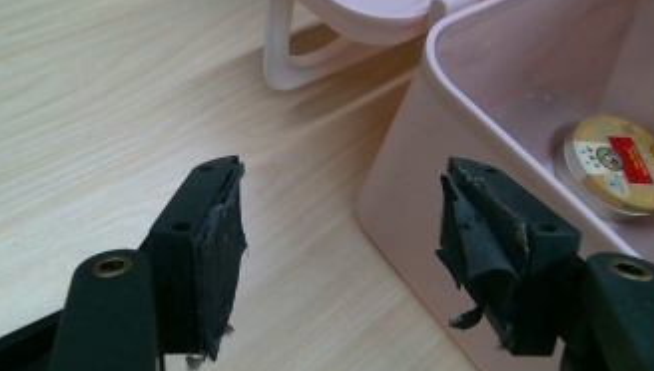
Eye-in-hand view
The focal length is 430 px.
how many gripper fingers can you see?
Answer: there are two gripper fingers.
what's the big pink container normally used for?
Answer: holding or storing things
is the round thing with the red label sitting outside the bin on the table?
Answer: no, it's inside the bin.
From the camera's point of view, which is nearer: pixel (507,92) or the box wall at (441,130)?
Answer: The box wall at (441,130)
